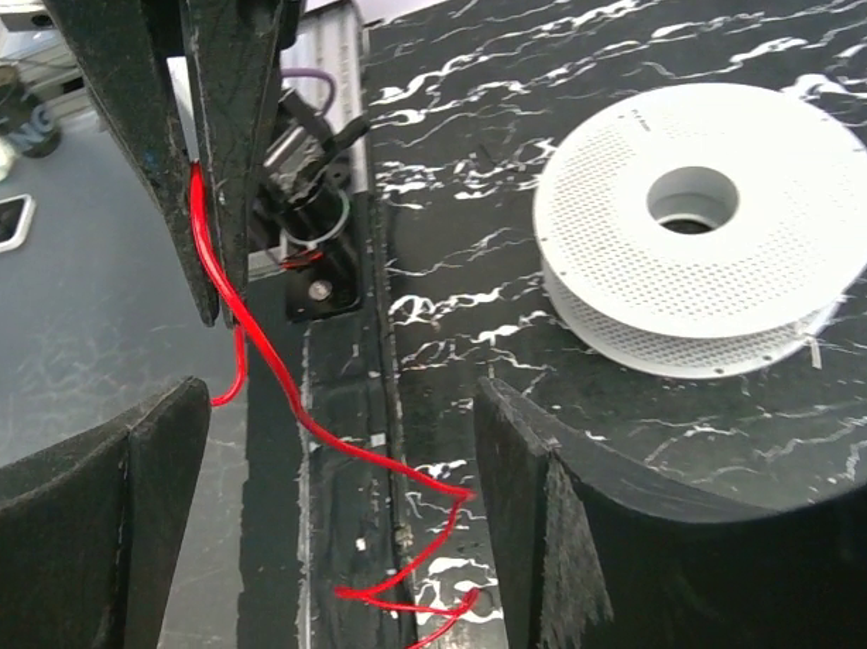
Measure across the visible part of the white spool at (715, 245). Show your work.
Physical span ≈ 20.3 cm
Edge pixels: (688, 85), (738, 373)
Apparent span = √((738 - 688)² + (373 - 85)²) = 292 px
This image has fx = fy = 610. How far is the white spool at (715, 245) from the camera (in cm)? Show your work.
Distance from the camera = focal length × physical span / apparent span = 610 × 20.3 / 292 = 42.4 cm
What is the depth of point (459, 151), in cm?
56.3
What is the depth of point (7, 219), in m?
0.737
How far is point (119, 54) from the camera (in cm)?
11.7
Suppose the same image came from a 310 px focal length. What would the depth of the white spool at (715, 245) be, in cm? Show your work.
Distance from the camera = focal length × physical span / apparent span = 310 × 20.3 / 292 = 21.6 cm
